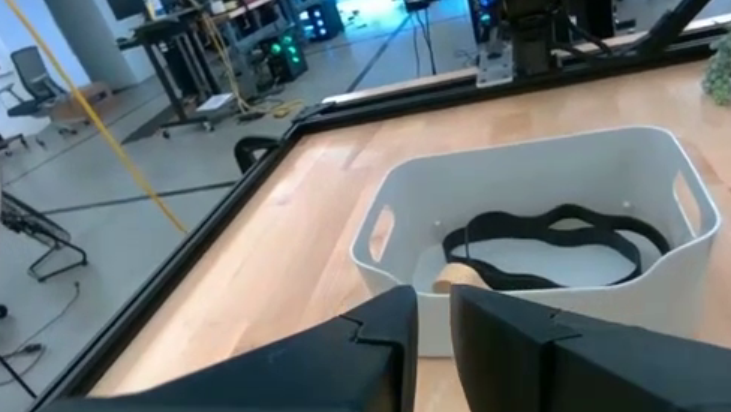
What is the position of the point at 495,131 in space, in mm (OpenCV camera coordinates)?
(155, -89, 576)

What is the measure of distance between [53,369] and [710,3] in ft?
7.658

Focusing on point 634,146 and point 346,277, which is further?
point 346,277

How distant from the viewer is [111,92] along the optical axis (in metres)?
5.674

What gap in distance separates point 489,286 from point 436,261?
68mm

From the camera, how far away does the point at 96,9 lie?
5.207 metres

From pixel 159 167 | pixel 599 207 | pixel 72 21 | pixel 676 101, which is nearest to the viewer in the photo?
pixel 599 207

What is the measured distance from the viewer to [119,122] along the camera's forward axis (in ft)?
17.033

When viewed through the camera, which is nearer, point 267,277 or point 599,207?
point 599,207

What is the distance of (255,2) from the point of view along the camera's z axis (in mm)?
4305

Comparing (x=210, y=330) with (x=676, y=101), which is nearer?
(x=210, y=330)

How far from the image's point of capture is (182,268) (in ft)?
1.639

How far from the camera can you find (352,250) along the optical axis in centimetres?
29.8

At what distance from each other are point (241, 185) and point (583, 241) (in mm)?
427

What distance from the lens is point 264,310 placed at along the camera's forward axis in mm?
407

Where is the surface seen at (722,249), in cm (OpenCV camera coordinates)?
(23.6, 2.9, 30.9)

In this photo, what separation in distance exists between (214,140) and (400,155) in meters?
3.654

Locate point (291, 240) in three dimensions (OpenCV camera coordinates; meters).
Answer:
(-0.075, 0.035, 0.498)

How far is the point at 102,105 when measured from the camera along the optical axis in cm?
575.7

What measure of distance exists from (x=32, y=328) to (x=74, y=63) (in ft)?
13.415

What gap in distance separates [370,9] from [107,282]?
11.521 ft

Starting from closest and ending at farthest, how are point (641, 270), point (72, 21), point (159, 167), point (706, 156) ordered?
point (641, 270) < point (706, 156) < point (159, 167) < point (72, 21)

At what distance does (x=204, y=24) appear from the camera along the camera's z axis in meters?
4.148
